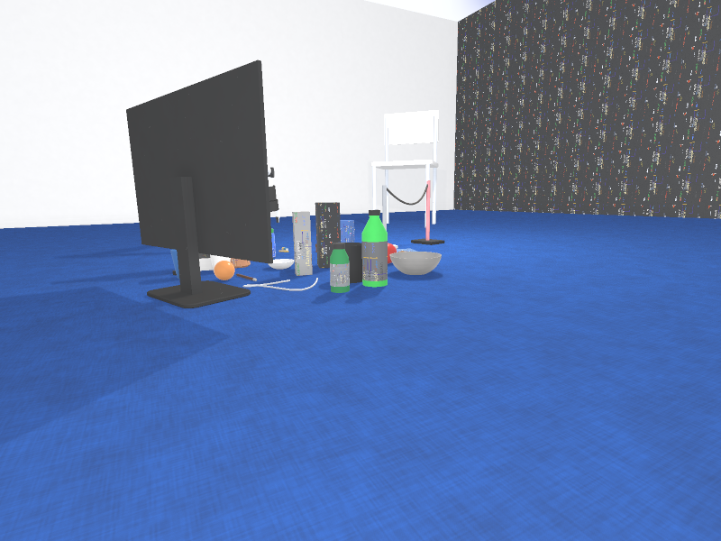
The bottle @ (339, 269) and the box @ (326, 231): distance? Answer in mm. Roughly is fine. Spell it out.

three hundred fifty-seven millimetres

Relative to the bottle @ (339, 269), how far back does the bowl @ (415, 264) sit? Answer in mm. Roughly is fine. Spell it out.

one hundred sixty-eight millimetres

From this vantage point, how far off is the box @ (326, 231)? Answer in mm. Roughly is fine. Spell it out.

one thousand three hundred four millimetres

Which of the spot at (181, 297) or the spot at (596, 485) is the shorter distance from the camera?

the spot at (596, 485)

